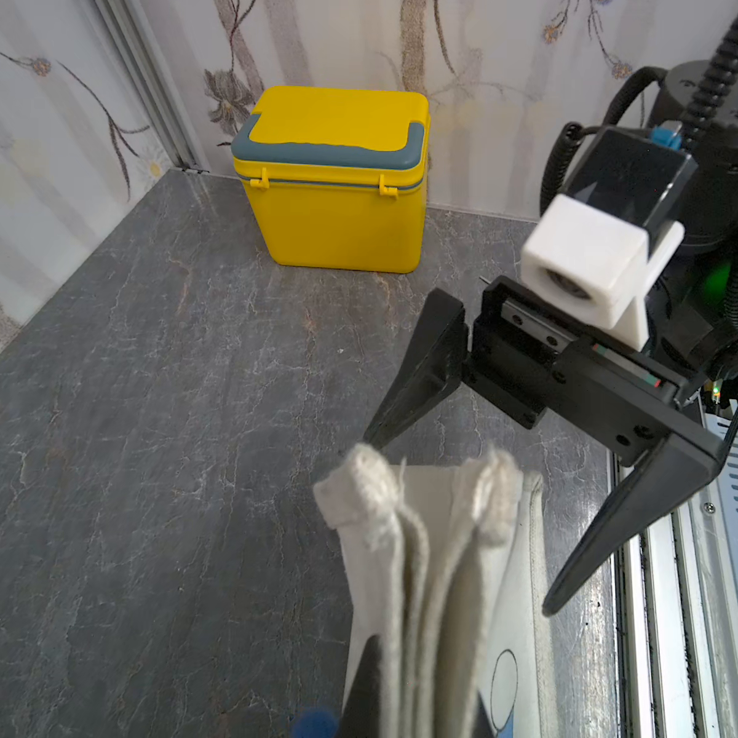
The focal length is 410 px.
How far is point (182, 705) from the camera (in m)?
0.31
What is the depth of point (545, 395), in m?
0.20
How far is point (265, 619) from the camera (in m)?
0.34
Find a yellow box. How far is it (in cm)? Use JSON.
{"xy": [336, 186], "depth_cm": 43.7}
